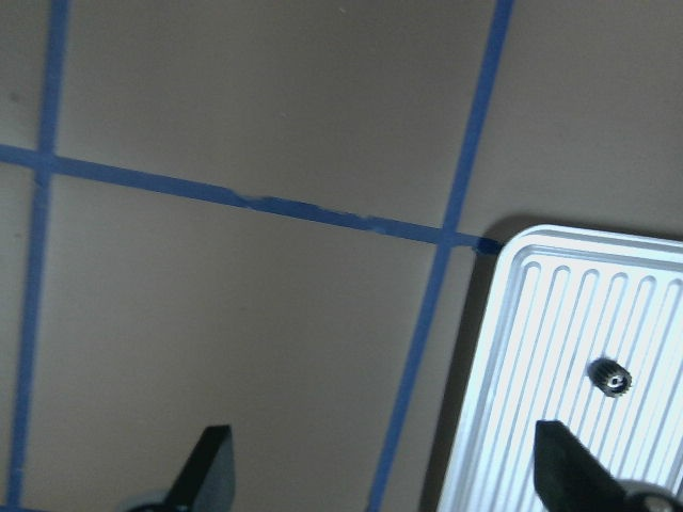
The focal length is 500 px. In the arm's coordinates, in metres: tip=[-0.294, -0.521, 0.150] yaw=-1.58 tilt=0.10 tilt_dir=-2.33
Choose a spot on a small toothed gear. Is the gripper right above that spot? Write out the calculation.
Small toothed gear: pixel (610, 378)
Where the gripper would land: (343, 302)
Error right in the picture: about 0.176 m
Error up in the picture: about -0.056 m
Picture right, in the arm's axes = (cos(yaw), sin(yaw)) = (cos(-1.58), sin(-1.58)) = (-0.009, -1.000)
Picture up, in the arm's axes = (-sin(yaw), cos(yaw)) = (1.000, -0.009)
Move = error right * picture right + error up * picture up = 0.176 * (-0.009, -1.000) + (-0.056) * (1.000, -0.009) = (-0.058, -0.175) m
Goal = tip + move = (-0.294, -0.521) + (-0.058, -0.175) = (-0.352, -0.696) m
Length of the move = sqrt((-0.058)^2 + (-0.175)^2) = 0.184 m
Lined up (within 0.02 m)? 0.184 >= 0.02, so no
